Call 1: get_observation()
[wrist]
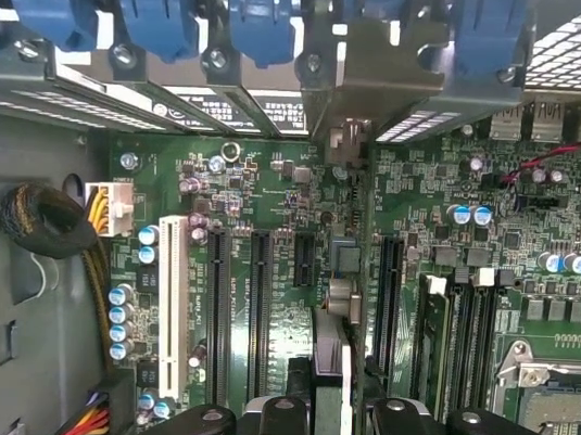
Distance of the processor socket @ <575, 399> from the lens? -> The camera is 20.0 cm from the processor socket @ <575, 399>.
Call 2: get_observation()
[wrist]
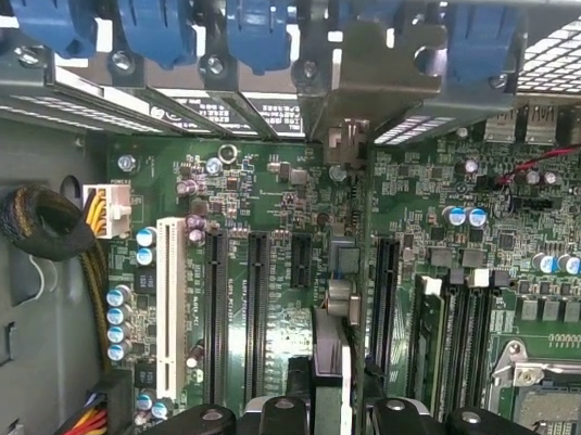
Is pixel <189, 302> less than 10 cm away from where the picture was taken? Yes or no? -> No.
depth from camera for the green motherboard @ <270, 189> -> About 20.5 cm from the camera.
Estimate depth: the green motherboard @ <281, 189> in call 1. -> I'd estimate 20.3 cm.
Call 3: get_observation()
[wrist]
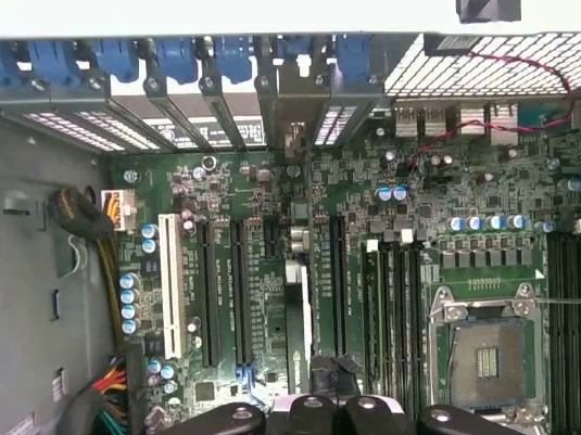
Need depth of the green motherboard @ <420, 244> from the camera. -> Approximately 25.6 cm.
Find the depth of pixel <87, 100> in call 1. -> 12.2 cm from the camera.
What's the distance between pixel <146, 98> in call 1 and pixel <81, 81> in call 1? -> Approximately 2.2 cm.
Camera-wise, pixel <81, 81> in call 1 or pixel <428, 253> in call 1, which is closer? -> I'd say pixel <81, 81> in call 1.
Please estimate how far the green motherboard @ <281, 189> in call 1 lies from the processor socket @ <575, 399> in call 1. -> That's roughly 17.8 cm.
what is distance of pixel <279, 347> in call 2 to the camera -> I'd say 21.0 cm.
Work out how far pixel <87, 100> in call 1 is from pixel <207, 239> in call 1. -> That's roughly 9.3 cm.
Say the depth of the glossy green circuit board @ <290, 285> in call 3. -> It's about 20.1 cm away.
